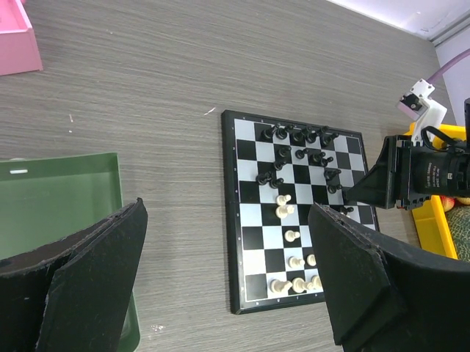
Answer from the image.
Input: Is the white pawn at 277,286 sitting left or right of the fingertips?
Output: From what I can see, right.
Input: How far must I translate sideways so my jaws align with the green tray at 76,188?
Output: It's 18.1 cm left.
Input: Is the board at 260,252 still farther away than 6.3 cm along the line the tool tip is pointing? Yes or no?
Output: yes
Input: Figure out the distance from the fingertips to the black pawn at 330,174.
Output: 35.4 cm away.
Input: With respect to the gripper, is the board located on the left or on the right?
Output: It's right for the board.
Input: How far does the hand need to go straight ahead to be even with the white pawn at 277,286?
Output: 4.9 cm more.
